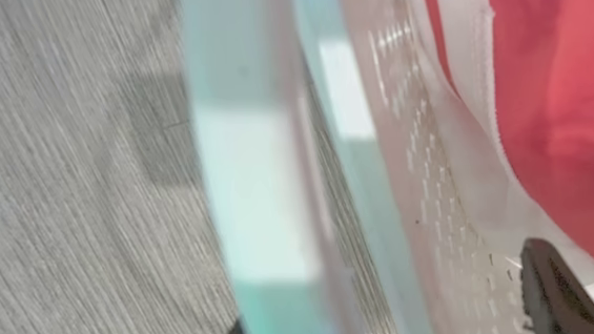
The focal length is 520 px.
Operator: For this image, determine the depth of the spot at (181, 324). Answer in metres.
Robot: Approx. 0.274 m.
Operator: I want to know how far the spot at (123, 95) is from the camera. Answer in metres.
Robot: Approx. 0.244 m.
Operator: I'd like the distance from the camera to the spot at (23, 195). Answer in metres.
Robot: Approx. 0.268 m.
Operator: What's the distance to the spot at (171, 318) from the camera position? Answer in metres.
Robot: Approx. 0.274 m.
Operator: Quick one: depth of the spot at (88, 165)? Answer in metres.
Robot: Approx. 0.257 m.
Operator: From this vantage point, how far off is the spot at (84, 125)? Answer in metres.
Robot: Approx. 0.252 m.
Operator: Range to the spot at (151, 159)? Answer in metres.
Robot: Approx. 0.251 m.
